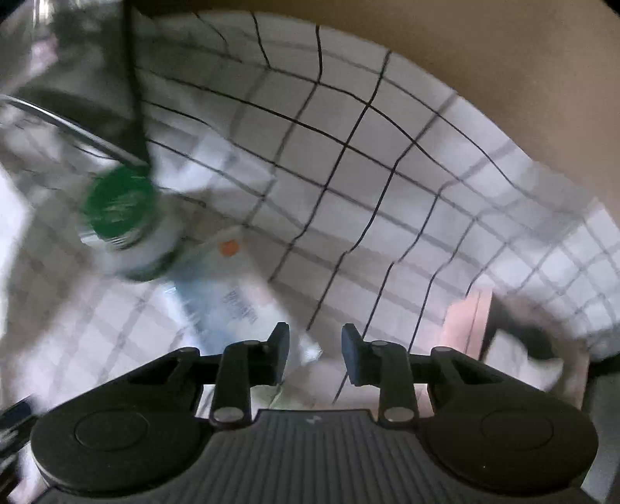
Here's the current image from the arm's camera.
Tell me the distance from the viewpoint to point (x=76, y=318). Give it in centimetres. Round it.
20 cm.

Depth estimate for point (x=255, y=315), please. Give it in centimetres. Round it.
23 cm.

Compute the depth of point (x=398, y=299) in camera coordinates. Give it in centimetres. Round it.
26 cm.

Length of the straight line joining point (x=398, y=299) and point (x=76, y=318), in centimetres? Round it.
30 cm.

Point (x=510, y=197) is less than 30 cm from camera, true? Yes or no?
Yes.

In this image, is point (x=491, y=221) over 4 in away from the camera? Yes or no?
Yes.

